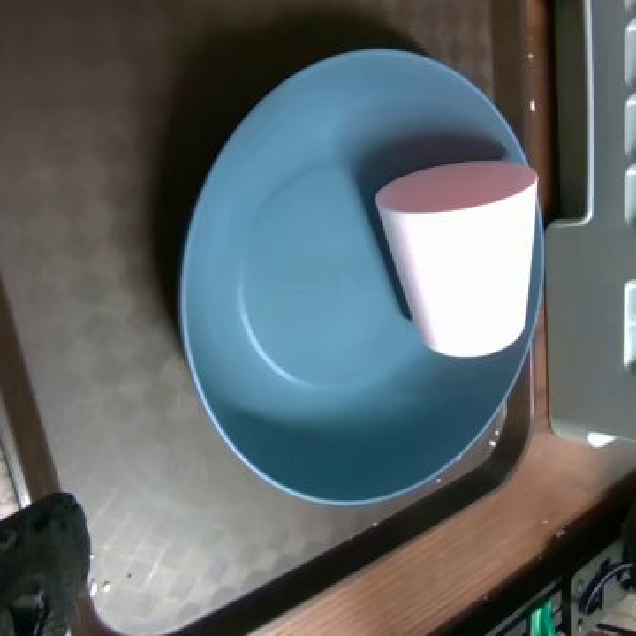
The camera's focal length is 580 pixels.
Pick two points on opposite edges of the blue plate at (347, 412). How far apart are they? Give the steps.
Physical size ≈ 19.5 cm
Edges: (361, 52), (361, 502)
Apparent size = 502 - 52 = 450 px
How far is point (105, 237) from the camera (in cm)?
22.8
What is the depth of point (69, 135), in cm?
21.5
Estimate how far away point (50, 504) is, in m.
0.087
